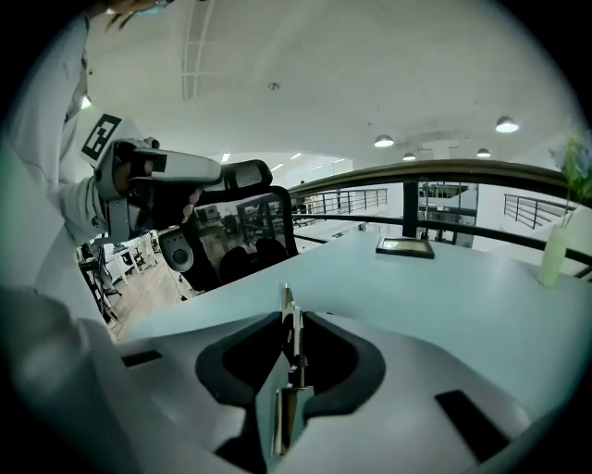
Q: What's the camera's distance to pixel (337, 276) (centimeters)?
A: 28.2 cm
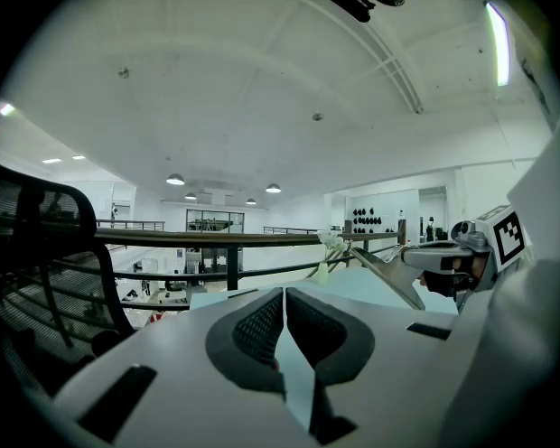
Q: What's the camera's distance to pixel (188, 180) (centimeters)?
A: 474.8 cm
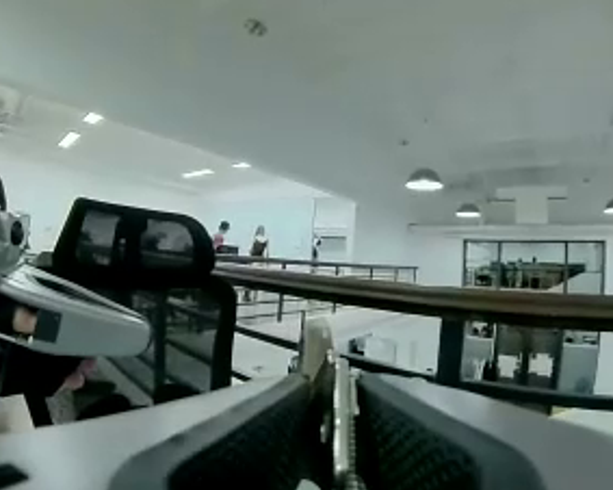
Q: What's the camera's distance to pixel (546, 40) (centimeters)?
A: 240.6 cm
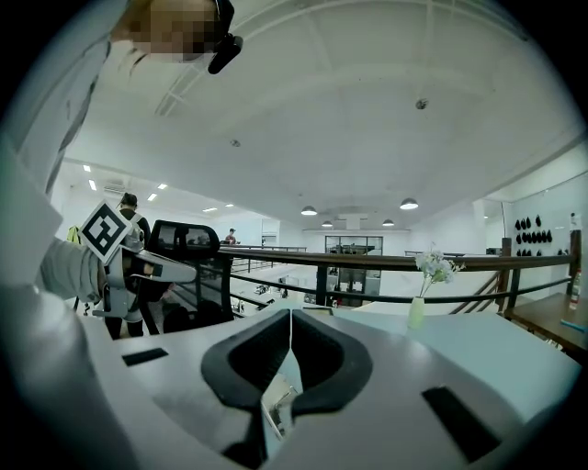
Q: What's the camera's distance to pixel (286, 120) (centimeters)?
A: 215.0 cm
